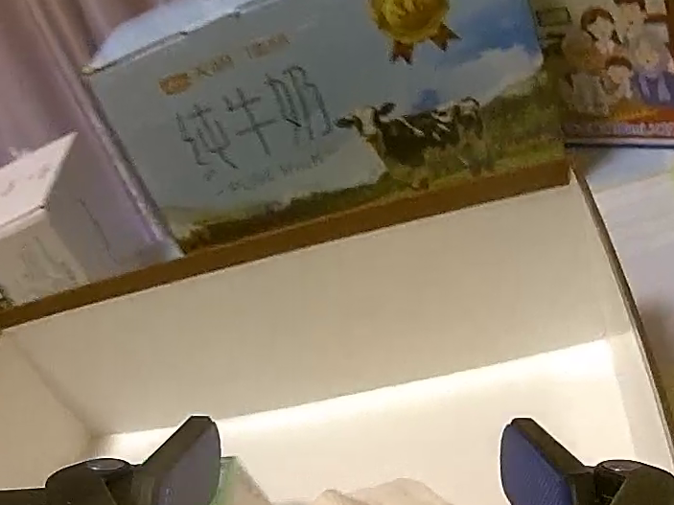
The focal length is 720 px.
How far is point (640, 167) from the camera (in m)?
0.490
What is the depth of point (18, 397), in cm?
40.0
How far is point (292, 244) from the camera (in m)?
0.352
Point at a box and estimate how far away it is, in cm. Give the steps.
Position in the image: (375, 66)
Opposite edges: (117, 135), (532, 18)
Size in pixels = sqrt((532 - 117)^2 + (135 - 18)^2) = 431 px
Actual size: about 27.3 cm
Distance = focal length * actual size / size in pixels = 720 * 27.3 / 431 = 45.6 cm
